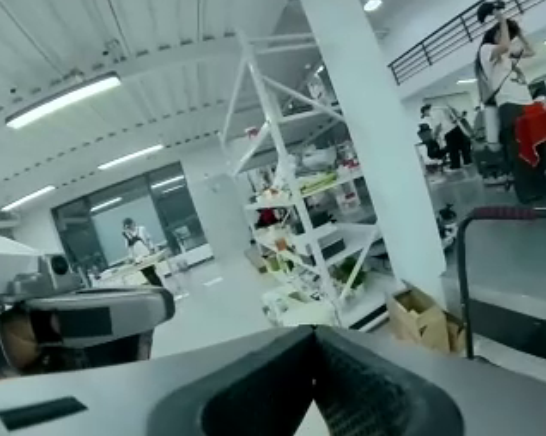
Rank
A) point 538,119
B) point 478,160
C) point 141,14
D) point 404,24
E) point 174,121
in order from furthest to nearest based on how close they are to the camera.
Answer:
point 404,24, point 174,121, point 478,160, point 141,14, point 538,119

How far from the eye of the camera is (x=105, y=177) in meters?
5.362

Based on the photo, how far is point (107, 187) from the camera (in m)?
5.414

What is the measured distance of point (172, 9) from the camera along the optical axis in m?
1.829

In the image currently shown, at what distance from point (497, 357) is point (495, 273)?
0.448 meters

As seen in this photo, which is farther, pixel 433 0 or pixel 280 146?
pixel 433 0

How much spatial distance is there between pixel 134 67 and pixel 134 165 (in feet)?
11.772

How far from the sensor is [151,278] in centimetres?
440.0

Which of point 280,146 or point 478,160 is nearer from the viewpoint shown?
point 280,146

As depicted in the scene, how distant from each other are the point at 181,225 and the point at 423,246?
547.2 centimetres

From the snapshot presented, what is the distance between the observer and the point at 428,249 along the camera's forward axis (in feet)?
4.256

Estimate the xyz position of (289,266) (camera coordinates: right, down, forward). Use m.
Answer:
(0.169, 0.531, 2.786)

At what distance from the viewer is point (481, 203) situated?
2.052 metres

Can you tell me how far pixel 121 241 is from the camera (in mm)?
5632

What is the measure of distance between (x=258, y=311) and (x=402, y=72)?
26.645ft

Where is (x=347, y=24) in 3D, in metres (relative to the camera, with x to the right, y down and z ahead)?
(0.376, -1.058, 1.156)

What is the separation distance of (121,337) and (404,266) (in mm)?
1464

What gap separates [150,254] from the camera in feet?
14.759

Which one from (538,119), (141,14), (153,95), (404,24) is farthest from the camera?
(404,24)

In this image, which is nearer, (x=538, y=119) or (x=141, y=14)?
(x=538, y=119)

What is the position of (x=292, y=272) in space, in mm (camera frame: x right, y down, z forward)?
(199, 568, 2687)

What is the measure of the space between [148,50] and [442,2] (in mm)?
7092

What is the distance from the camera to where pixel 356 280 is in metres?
1.660
